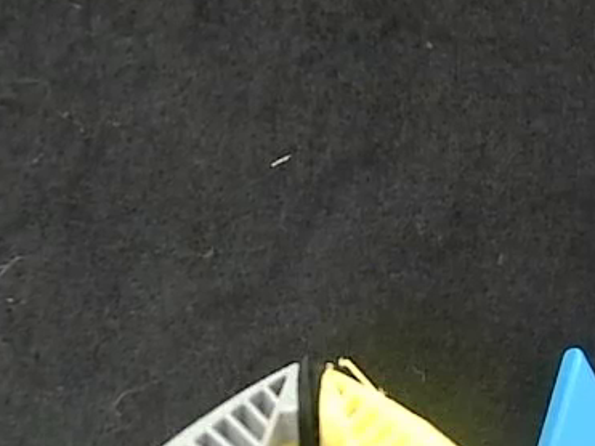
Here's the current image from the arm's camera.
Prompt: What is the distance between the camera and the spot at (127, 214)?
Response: Roughly 16.0 cm.

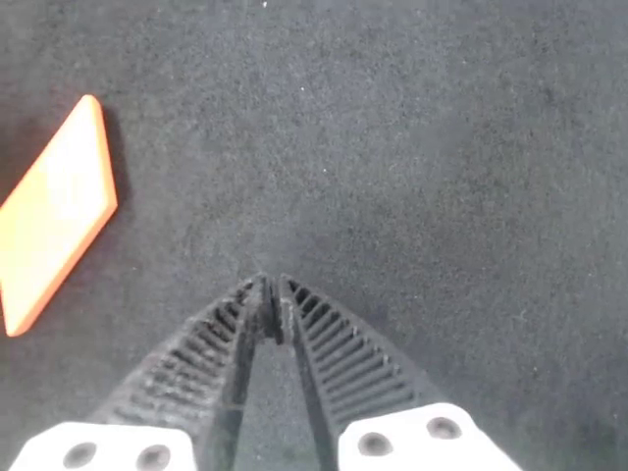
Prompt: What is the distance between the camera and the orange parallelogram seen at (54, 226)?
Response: Roughly 13.5 cm.

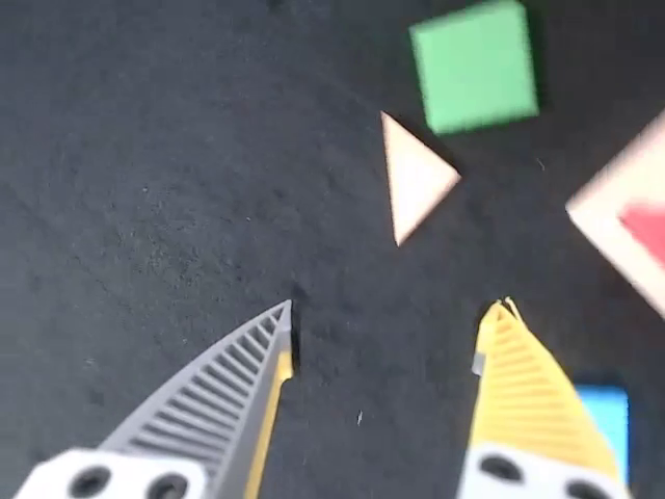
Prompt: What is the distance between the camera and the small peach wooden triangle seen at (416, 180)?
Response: Roughly 18.3 cm.

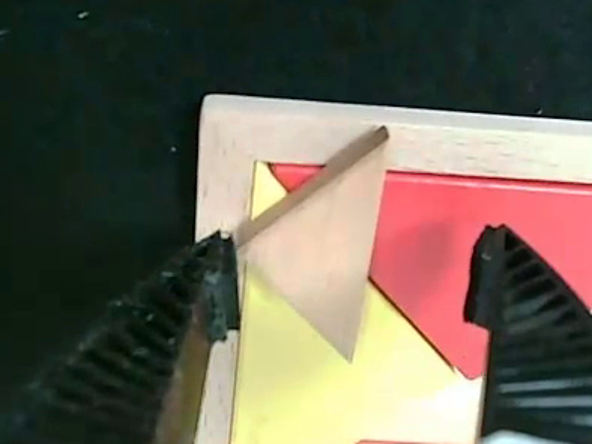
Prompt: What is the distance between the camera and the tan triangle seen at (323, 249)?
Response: Roughly 13.7 cm.

